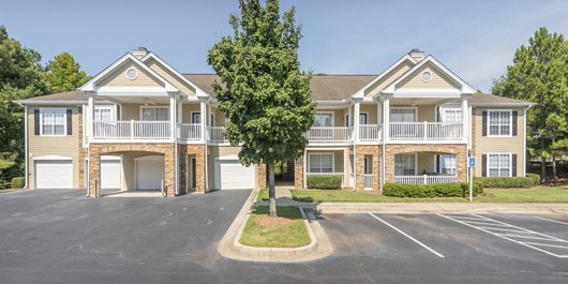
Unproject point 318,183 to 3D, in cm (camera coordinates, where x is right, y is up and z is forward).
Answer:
(245, -294, 1928)

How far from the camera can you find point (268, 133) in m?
8.66

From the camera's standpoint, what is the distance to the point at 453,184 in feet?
53.3

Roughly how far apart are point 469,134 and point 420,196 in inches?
295

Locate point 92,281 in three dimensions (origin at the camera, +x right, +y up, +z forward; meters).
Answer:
(-4.04, -2.94, 5.67)

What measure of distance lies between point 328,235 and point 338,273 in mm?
2937

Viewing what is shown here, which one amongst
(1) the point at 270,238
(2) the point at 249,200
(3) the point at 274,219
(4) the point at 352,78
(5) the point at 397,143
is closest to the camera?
(1) the point at 270,238

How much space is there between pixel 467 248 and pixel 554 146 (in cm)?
2041

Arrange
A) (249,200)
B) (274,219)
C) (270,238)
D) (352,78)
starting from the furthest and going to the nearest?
1. (352,78)
2. (249,200)
3. (274,219)
4. (270,238)

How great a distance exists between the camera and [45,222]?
10.4 meters

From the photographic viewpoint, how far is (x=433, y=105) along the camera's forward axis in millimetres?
20404

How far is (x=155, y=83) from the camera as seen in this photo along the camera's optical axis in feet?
56.0

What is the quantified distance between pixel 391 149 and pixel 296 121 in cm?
1107

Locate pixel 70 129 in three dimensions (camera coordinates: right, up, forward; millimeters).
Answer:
(-15808, 959, 19811)

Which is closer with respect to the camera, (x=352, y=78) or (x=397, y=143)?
(x=397, y=143)

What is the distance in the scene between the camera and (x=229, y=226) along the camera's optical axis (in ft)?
32.4

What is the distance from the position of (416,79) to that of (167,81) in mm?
16044

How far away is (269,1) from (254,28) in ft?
3.47

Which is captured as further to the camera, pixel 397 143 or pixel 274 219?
pixel 397 143

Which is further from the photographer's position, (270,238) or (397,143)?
(397,143)

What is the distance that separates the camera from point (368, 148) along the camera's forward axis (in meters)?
18.4

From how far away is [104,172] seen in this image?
19796 millimetres

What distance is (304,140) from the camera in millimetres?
9806
